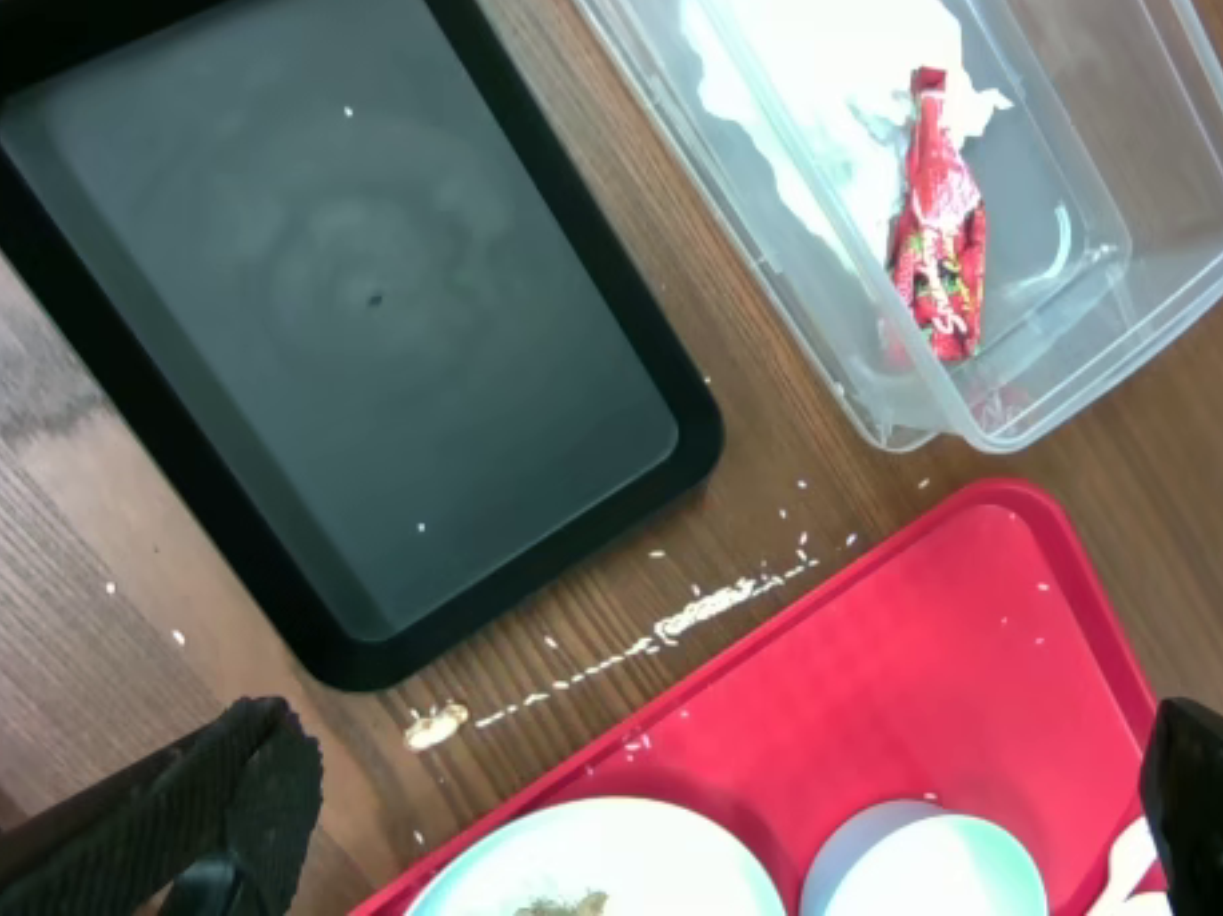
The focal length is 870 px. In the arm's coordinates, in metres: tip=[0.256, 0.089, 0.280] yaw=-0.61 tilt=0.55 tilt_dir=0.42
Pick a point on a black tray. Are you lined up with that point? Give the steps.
Black tray: pixel (305, 236)
Going straight down, the gripper lands at: (523, 517)
Error right in the picture ≈ -0.088 m
Error up in the picture ≈ 0.115 m
Picture right, in the arm's axes = (cos(yaw), sin(yaw)) = (cos(-0.61), sin(-0.61)) = (0.820, -0.573)
Picture up, in the arm's axes = (-sin(yaw), cos(yaw)) = (0.573, 0.820)
Move = error right × picture right + error up × picture up = -0.088 × (0.820, -0.573) + 0.115 × (0.573, 0.820) = (-0.006, 0.145) m
New position = tip + move = (0.256, 0.089) + (-0.006, 0.145) = (0.250, 0.234) m
Distance to move = √((-0.006)² + 0.145²) = 0.145 m
Lined up (within 0.02 m)? 0.145 ≥ 0.02, so no
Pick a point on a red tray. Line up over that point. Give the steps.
Red tray: pixel (938, 684)
Going straight down, the gripper lands at: (523, 517)
Error right in the picture ≈ 0.205 m
Error up in the picture ≈ -0.089 m
Picture right, in the arm's axes = (cos(yaw), sin(yaw)) = (cos(-0.61), sin(-0.61)) = (0.820, -0.573)
Picture up, in the arm's axes = (-sin(yaw), cos(yaw)) = (0.573, 0.820)
Move = error right × picture right + error up × picture up = 0.205 × (0.820, -0.573) + (-0.089) × (0.573, 0.820) = (0.117, -0.190) m
New position = tip + move = (0.256, 0.089) + (0.117, -0.190) = (0.373, -0.101) m
Distance to move = √(0.117² + (-0.190)²) = 0.223 m
Lined up before moving (within 0.02 m)? 0.223 ≥ 0.02, so no
